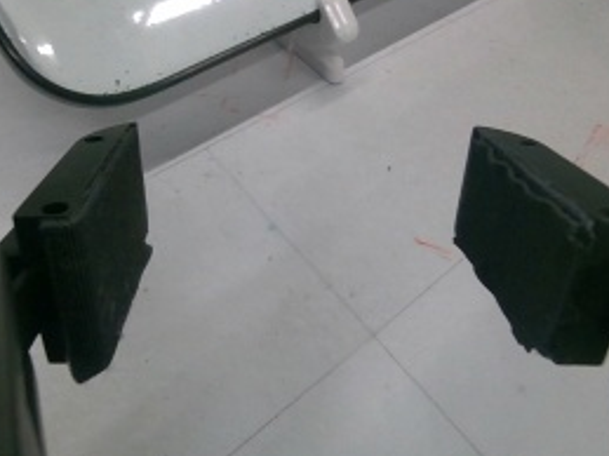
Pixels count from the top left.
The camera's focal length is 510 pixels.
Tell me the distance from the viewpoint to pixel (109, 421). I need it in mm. 139 mm
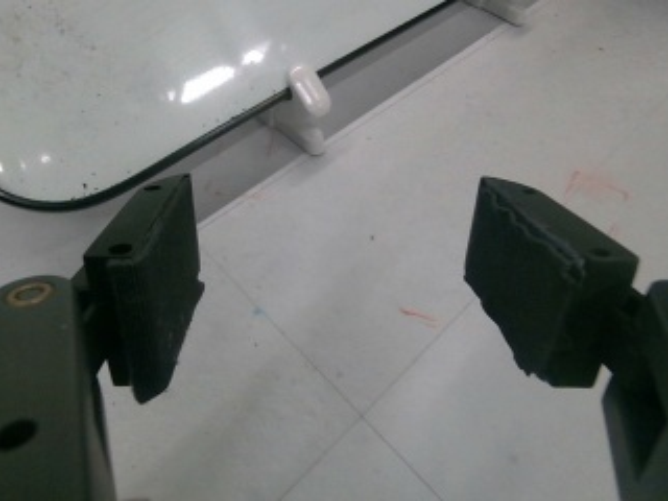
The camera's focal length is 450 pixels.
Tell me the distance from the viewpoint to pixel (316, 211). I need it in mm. 189 mm
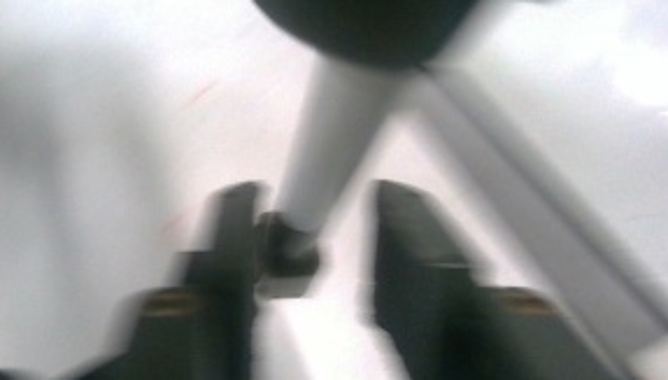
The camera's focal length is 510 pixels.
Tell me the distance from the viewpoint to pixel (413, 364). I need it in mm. 83 mm
